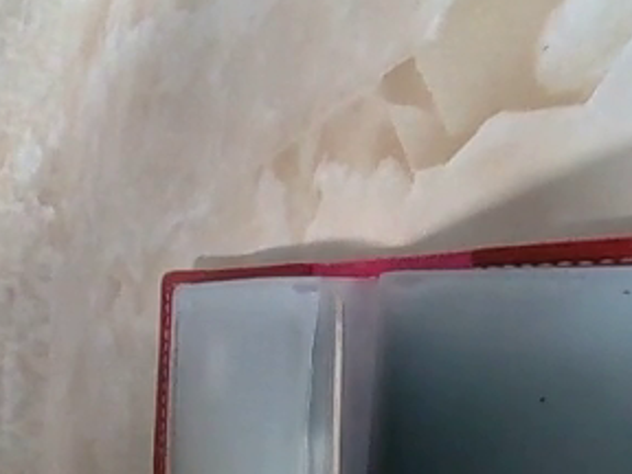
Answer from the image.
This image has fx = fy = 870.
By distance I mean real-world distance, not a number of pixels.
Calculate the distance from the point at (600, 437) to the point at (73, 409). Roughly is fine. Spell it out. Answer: twenty-one centimetres
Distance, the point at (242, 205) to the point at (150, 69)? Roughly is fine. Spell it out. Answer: eight centimetres
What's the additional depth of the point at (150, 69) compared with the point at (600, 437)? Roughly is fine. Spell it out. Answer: sixteen centimetres
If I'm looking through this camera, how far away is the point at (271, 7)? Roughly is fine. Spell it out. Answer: nineteen centimetres
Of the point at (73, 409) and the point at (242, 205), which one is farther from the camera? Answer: the point at (73, 409)
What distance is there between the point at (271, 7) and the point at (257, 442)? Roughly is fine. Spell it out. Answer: ten centimetres
